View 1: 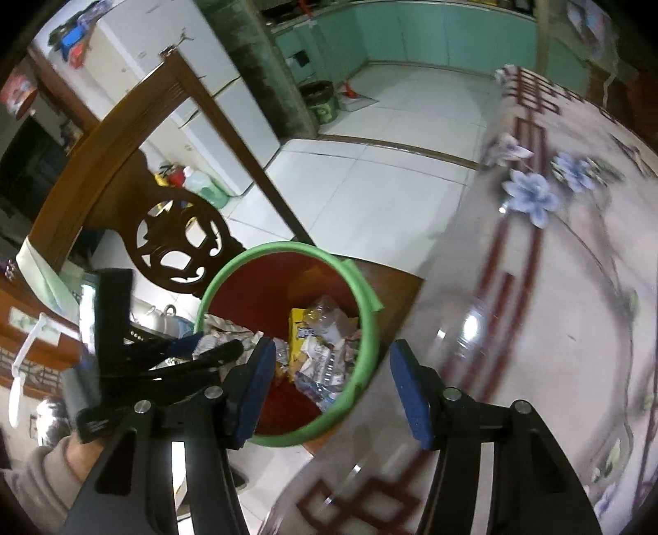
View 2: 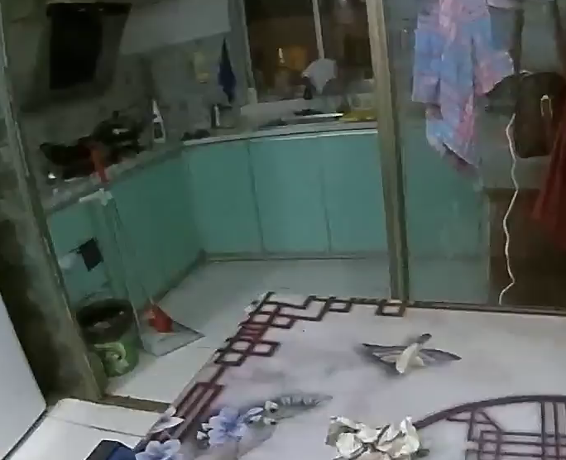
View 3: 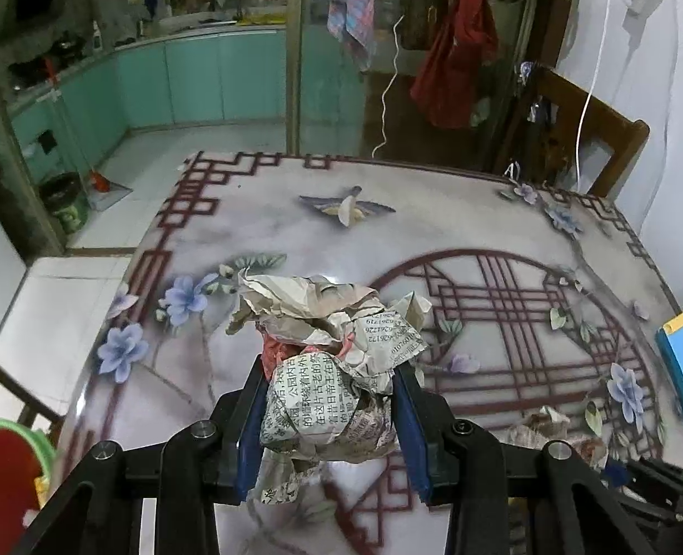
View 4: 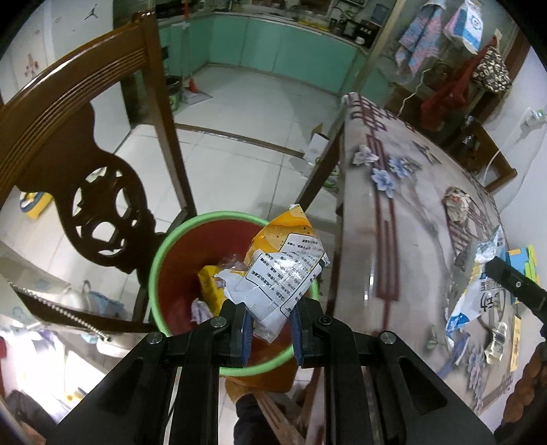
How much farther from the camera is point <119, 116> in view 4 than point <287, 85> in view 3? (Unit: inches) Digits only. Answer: 6.3
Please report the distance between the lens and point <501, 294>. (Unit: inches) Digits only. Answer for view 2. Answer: 47.2
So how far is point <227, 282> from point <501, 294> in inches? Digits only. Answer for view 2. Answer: 73.2
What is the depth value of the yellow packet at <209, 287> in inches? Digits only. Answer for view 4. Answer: 16.3
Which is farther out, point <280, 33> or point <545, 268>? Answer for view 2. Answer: point <280, 33>
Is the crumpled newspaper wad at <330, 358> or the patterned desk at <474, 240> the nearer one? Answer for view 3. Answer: crumpled newspaper wad
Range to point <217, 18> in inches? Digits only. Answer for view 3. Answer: 78.4
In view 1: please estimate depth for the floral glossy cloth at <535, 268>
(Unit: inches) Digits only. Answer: 5.8
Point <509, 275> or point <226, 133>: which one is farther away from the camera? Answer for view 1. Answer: point <226, 133>
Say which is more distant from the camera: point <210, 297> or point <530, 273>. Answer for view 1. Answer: point <210, 297>
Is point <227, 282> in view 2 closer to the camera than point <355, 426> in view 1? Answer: no
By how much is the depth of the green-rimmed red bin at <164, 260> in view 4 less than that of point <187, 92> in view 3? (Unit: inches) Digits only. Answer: 70.0
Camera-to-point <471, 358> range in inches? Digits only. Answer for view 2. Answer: 23.6
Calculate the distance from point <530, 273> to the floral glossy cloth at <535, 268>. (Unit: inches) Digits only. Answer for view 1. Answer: 0.3
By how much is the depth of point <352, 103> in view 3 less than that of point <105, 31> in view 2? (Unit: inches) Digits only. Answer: 67.3
